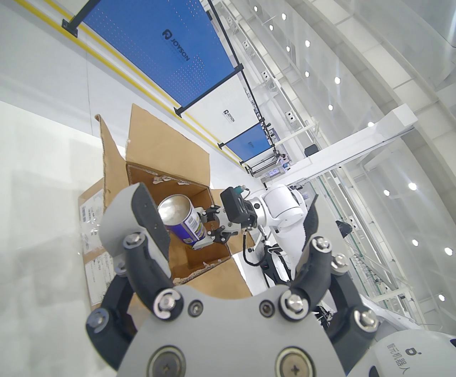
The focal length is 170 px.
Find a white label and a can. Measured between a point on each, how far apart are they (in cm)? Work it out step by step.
White label: pixel (91, 211), depth ~ 32.6 cm
Can: pixel (189, 231), depth ~ 34.3 cm
Gap across the image ~ 19.9 cm
Depth gap = 34.3 - 32.6 = 1.7 cm
Straight-line distance = sqrt(gap across the image**2 + depth gap**2) = sqrt(19.9**2 + 1.7**2) = 20.0 cm
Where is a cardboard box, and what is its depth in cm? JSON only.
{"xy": [162, 159], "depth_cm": 38.7}
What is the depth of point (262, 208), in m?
0.408
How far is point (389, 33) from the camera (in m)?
4.558
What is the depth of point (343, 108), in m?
6.268
